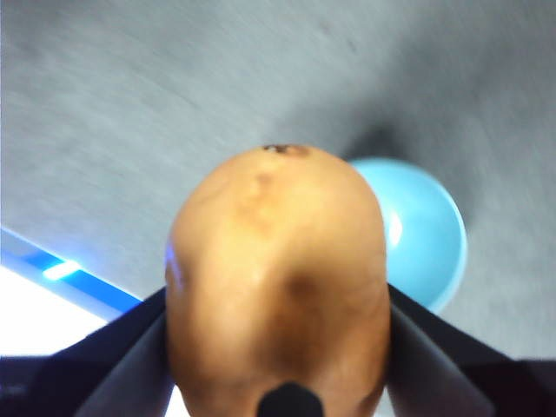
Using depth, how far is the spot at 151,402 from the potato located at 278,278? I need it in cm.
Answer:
About 4.9 cm apart.
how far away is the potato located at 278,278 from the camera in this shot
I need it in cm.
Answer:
7.7 cm, roughly.
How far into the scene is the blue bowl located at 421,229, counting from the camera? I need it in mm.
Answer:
The depth is 292 mm.
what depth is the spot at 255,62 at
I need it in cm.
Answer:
About 29.2 cm from the camera.
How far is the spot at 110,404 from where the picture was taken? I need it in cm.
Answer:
That's 7.6 cm.
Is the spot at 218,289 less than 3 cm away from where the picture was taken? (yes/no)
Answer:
no
